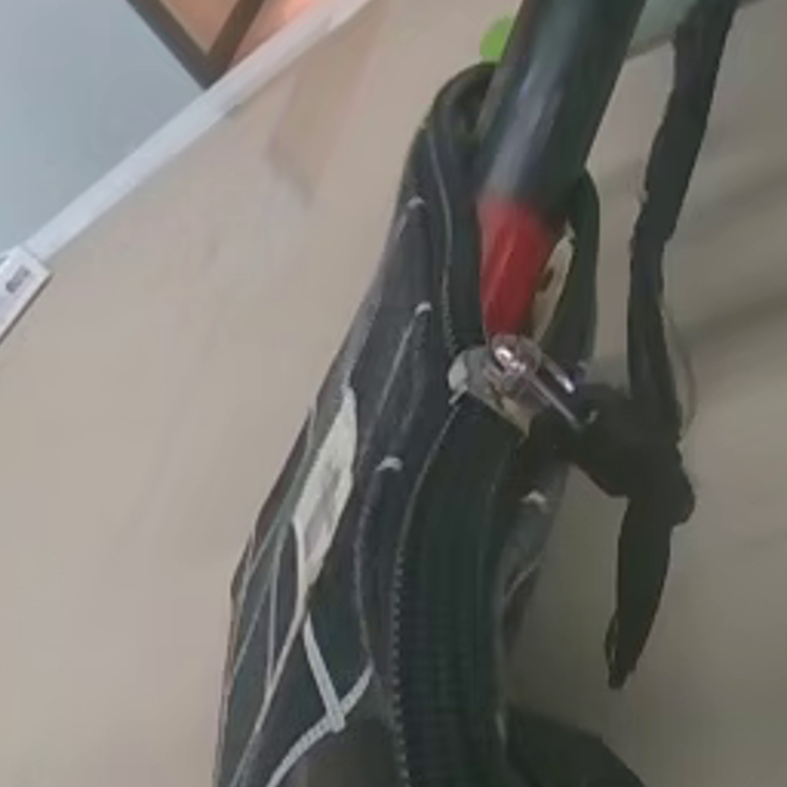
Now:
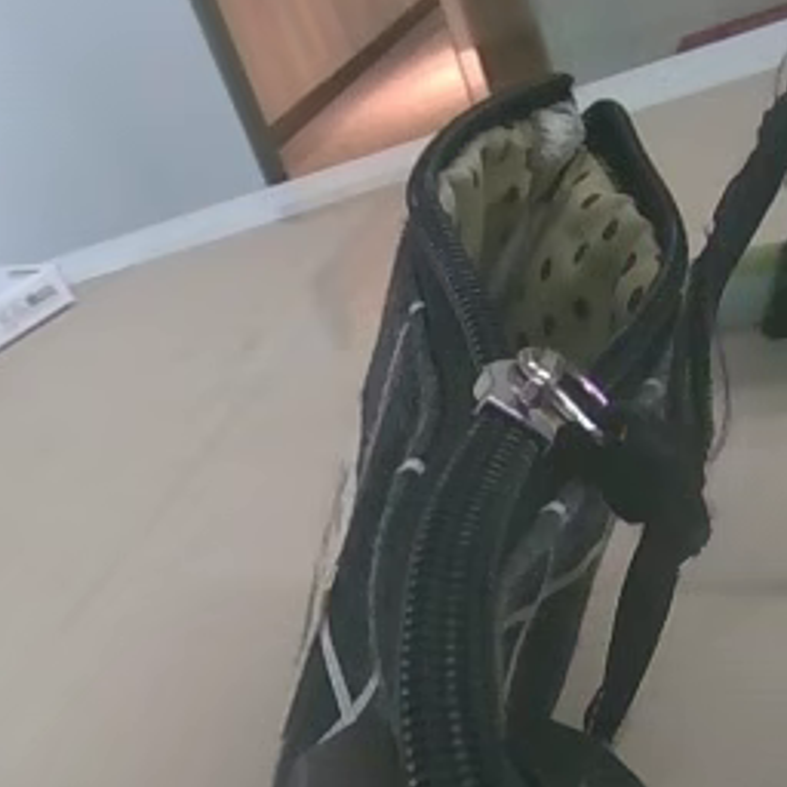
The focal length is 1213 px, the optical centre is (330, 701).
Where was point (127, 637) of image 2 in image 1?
[163, 569]
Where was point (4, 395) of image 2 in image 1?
[10, 385]
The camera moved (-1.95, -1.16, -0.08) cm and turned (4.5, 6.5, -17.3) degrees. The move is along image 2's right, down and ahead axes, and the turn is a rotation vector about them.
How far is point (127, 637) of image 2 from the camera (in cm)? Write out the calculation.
In image 1: (163, 569)
Lens distortion: small
Corrected for the turn = (163, 569) rotated by (-4.5, -6.5, 17.3) degrees = (57, 597)
Shift in x = 57 - 127 = -70 px
Pixels from centre = 57 - 330 = -273 px
Depth = (focal length * move right - pixels from centre * move ahead) / shift = (1213 * (-1.95) - (-273) * (-0.08)) / (-70) = (-2365.35 - 21.84) / (-70) = -2387.19 / (-70) = 34.1 cm
